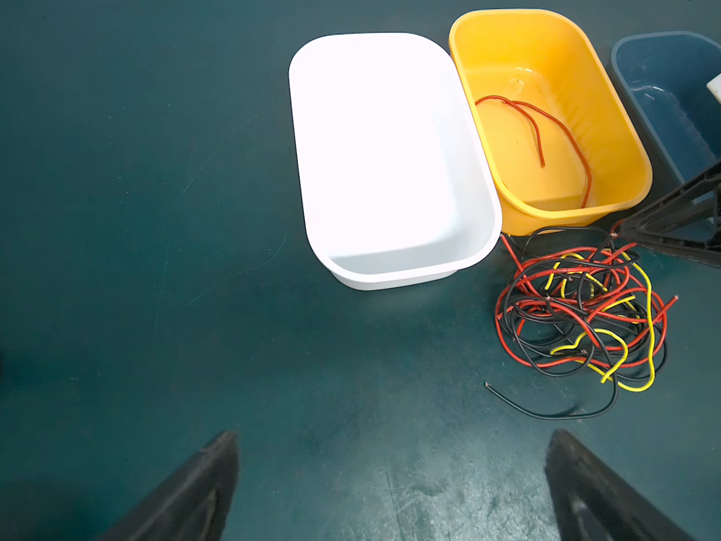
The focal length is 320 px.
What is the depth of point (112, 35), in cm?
37.2
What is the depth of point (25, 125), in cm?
32.3
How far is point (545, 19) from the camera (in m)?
0.365
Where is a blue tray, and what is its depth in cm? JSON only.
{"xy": [664, 65], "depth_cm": 40.1}
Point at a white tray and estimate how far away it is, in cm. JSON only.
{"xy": [403, 220], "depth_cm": 32.9}
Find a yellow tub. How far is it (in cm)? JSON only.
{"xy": [523, 55], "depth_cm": 39.9}
